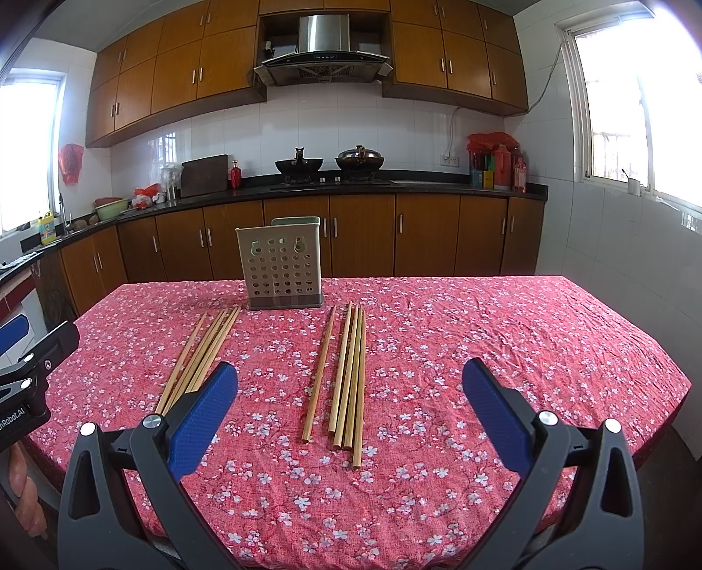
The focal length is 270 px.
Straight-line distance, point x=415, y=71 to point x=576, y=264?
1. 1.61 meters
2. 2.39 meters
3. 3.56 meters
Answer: 1
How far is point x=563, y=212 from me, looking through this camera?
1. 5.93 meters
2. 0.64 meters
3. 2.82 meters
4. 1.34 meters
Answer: 4
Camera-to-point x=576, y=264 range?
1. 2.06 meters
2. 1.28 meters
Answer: 2
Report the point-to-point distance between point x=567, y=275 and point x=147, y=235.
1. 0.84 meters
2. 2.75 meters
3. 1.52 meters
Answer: 2
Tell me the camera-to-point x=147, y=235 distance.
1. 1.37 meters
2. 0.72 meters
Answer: 1
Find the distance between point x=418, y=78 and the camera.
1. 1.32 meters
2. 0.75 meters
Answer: 1
